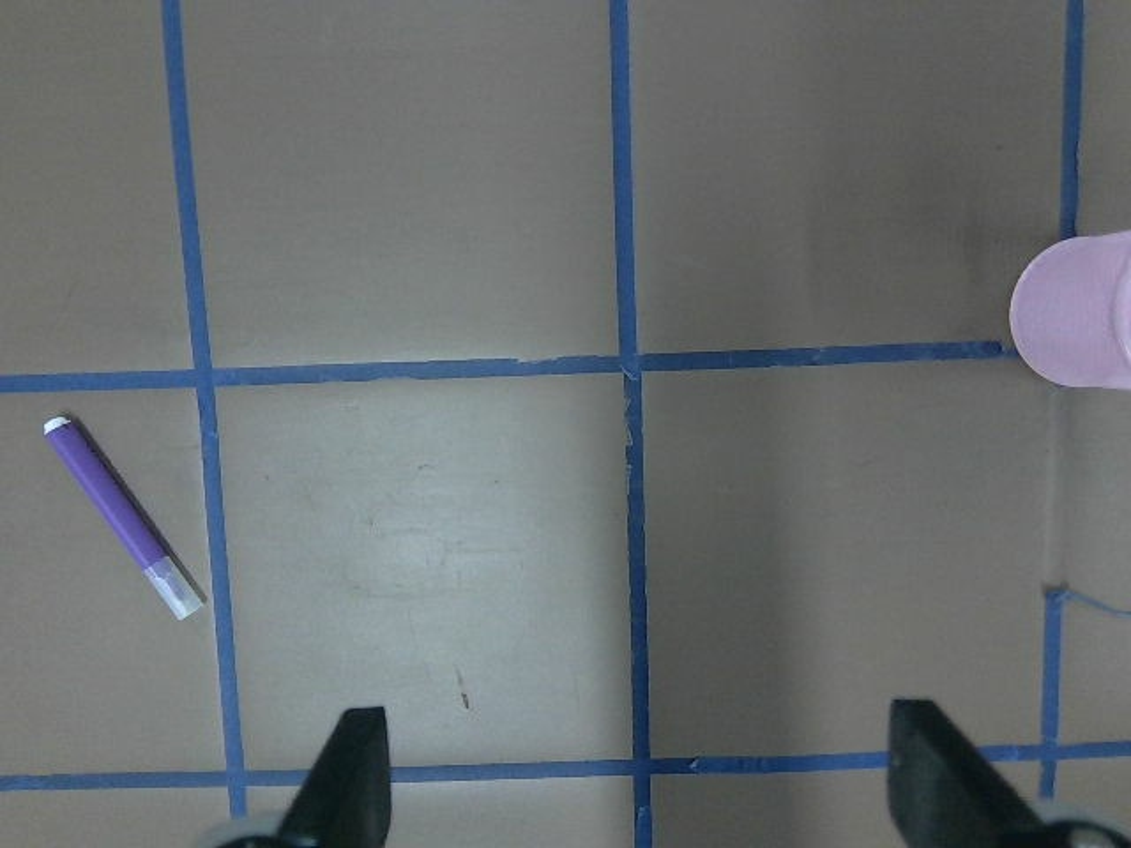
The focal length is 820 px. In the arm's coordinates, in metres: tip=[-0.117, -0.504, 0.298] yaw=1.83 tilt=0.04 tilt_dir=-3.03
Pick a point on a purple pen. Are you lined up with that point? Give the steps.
Purple pen: at (60, 431)
Where the gripper would land: (593, 489)
Gap right in the picture: about -0.298 m
Gap up in the picture: about 0.041 m
Picture right, in the arm's axes = (cos(yaw), sin(yaw)) = (cos(1.83), sin(1.83)) = (-0.256, 0.967)
Picture up, in the arm's axes = (-sin(yaw), cos(yaw)) = (-0.967, -0.256)
Move = gap right * picture right + gap up * picture up = -0.298 * (-0.256, 0.967) + 0.041 * (-0.967, -0.256) = (0.037, -0.299) m
Goal = tip + move = (-0.117, -0.504) + (0.037, -0.299) = (-0.080, -0.803) m
Length of the move = sqrt(0.037^2 + (-0.299)^2) = 0.301 m
Lined up (within 0.02 m)? 0.301 >= 0.02, so no
